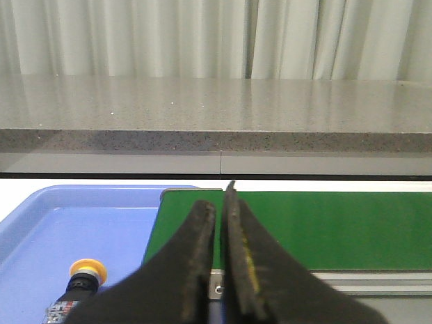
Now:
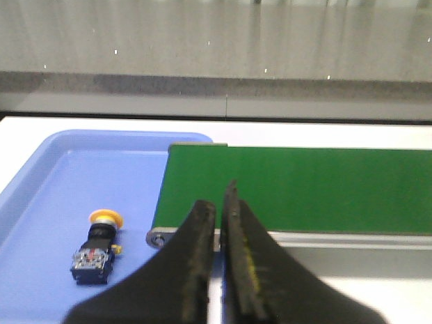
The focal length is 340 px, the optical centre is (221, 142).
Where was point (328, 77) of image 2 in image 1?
[320, 131]
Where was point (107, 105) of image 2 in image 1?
[99, 163]
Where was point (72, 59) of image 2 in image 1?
[68, 119]
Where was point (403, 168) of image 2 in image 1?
[407, 209]
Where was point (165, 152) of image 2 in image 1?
[157, 204]
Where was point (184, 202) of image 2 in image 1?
hidden
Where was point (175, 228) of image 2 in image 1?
hidden
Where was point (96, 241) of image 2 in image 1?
[75, 293]
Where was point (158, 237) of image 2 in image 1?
hidden
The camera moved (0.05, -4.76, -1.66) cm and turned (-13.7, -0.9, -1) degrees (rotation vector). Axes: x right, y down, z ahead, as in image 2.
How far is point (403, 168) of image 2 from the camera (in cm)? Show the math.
In image 1: (407, 209)
Lens distortion: small
Corrected for the turn = (407, 209) rotated by (13.7, 0.9, 1) degrees = (410, 130)
Shift in y = 130 − 168 = -38 px
Pixels from centre = 130 − 142 = -12 px
Depth = (focal length × move down − pixels from centre × move ahead) ÷ shift = (340 × (-4.76) − (-12) × (-1.66)) ÷ (-38) = (-1618.4 − 19.92) ÷ (-38) = -1638.32 ÷ (-38) = 43.1 cm
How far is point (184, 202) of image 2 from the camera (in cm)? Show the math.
In image 1: hidden, so can't triangulate
Estimated depth ≈ 37.4 cm
